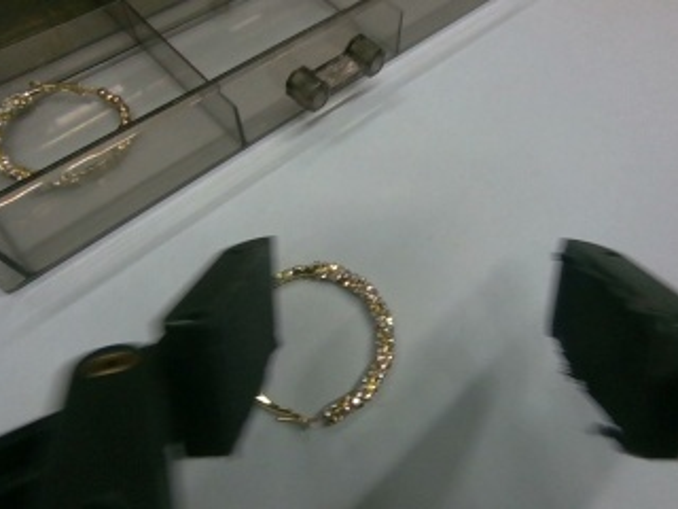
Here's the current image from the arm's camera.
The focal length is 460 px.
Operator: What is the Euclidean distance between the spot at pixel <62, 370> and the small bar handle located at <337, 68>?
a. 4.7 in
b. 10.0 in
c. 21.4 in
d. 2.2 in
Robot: a.
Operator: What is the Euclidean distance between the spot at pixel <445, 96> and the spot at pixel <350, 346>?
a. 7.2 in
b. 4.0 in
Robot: b.
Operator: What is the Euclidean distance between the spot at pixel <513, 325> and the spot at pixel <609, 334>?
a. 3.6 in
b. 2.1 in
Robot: b.
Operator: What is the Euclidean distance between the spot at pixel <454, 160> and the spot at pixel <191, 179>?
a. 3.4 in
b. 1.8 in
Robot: a.
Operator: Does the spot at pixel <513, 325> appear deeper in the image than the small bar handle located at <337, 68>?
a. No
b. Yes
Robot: a.
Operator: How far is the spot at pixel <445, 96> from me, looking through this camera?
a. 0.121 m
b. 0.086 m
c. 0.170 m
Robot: c.
